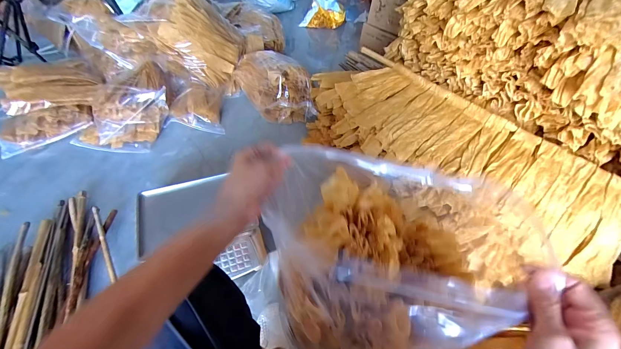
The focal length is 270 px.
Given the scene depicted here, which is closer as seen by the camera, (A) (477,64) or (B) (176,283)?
(B) (176,283)

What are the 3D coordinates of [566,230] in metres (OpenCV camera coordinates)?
(0.693, 0.152, 0.727)

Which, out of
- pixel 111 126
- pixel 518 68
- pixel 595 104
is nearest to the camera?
pixel 595 104

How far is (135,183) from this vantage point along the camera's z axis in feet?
3.127

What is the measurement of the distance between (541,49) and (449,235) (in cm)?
58.4

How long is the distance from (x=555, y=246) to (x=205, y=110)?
126.4 cm

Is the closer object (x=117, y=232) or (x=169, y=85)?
(x=117, y=232)

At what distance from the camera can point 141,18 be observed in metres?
1.058

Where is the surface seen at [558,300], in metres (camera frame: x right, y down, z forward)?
(0.223, 0.113, 0.241)

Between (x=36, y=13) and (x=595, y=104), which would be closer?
(x=595, y=104)

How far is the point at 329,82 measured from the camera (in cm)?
107.5

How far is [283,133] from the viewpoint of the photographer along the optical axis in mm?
1271

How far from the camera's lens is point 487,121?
0.879 meters

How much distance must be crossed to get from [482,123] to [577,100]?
22.3 centimetres

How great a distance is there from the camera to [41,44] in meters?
1.181

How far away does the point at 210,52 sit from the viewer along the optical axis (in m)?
1.157

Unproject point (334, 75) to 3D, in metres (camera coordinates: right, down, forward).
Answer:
(0.097, -0.401, 1.093)

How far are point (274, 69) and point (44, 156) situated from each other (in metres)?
0.897

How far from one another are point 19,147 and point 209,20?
834mm

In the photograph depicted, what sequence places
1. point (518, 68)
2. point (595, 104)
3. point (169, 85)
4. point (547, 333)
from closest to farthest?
point (547, 333) → point (595, 104) → point (518, 68) → point (169, 85)

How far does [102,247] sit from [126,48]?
892mm

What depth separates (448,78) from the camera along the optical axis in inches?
40.89

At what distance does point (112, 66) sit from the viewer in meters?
1.177
